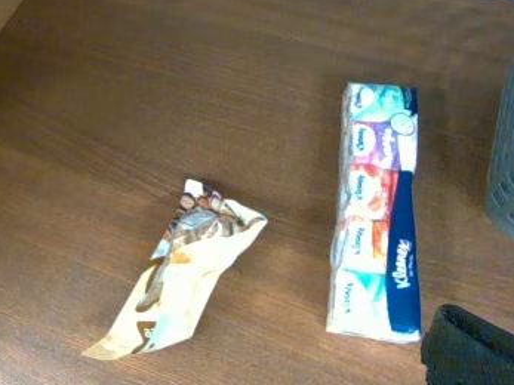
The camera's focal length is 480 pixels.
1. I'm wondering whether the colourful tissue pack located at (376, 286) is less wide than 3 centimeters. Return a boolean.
False
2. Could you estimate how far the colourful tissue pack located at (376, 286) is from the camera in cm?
43.1 centimeters
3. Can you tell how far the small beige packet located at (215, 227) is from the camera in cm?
48.0 centimeters
